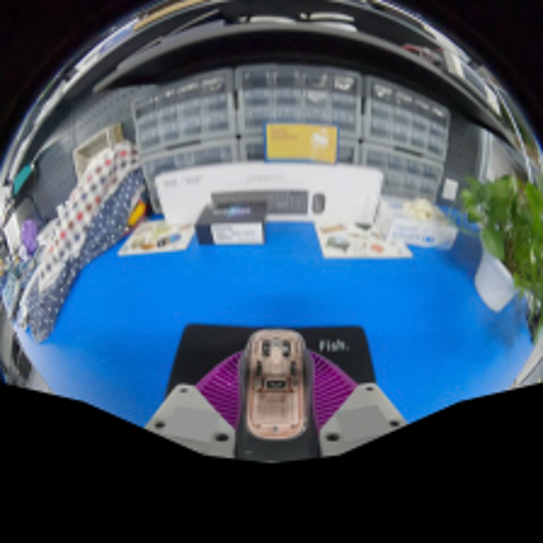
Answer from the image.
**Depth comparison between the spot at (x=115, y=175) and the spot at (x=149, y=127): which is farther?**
spot at (x=115, y=175)

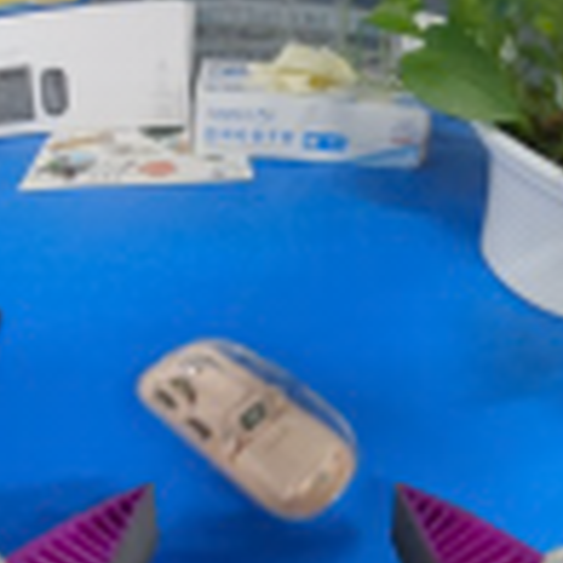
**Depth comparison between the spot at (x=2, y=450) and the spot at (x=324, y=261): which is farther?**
spot at (x=324, y=261)

